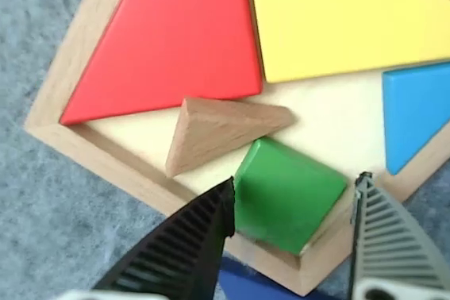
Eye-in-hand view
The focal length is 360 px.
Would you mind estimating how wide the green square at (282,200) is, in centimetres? 3.6 cm
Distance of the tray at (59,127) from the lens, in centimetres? 12.1 cm
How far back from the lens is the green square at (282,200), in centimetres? 12.8 cm
